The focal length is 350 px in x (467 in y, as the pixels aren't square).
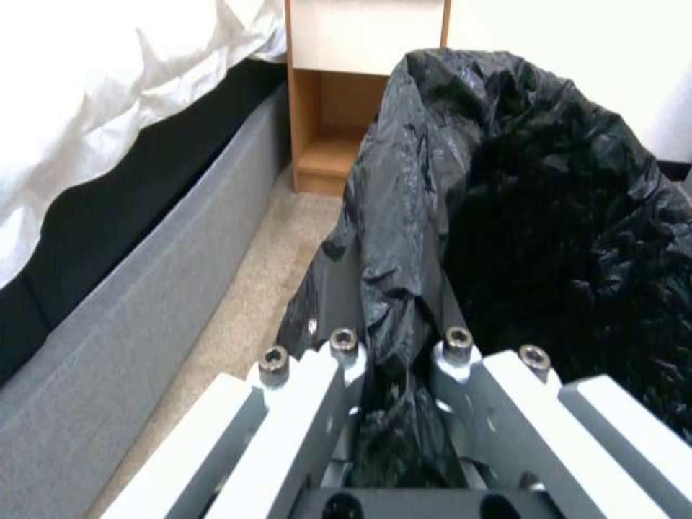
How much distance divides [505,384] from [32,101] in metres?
0.391

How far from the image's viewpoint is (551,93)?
0.159m

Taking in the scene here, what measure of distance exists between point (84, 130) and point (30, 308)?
17.1 centimetres

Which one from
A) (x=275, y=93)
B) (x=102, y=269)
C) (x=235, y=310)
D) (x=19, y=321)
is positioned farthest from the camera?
(x=275, y=93)

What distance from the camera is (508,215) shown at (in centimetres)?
19.2

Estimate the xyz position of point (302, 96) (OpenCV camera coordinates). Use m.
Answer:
(-0.127, -0.347, 1.011)

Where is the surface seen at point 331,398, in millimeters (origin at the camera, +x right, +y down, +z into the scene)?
(-4, 25, 83)

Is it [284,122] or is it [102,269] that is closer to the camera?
[102,269]

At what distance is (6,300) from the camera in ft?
1.210

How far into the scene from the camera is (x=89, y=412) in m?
0.452

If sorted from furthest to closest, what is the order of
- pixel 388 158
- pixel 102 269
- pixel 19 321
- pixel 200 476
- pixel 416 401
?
pixel 102 269 > pixel 19 321 > pixel 388 158 > pixel 416 401 > pixel 200 476

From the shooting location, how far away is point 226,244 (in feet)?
2.500

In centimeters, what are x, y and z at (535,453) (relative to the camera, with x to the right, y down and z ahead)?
(3.7, 2.8, 6.7)

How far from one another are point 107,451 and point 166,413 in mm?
101

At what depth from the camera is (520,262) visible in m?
0.204

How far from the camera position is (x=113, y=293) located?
488 mm

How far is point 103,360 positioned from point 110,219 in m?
0.147

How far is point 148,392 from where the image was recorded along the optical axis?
556mm

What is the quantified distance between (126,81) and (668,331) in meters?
0.517

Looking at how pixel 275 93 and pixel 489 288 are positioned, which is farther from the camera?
pixel 275 93

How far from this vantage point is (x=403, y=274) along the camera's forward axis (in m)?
0.101

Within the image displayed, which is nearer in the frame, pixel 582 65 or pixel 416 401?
pixel 416 401

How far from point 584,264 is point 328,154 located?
94.4cm
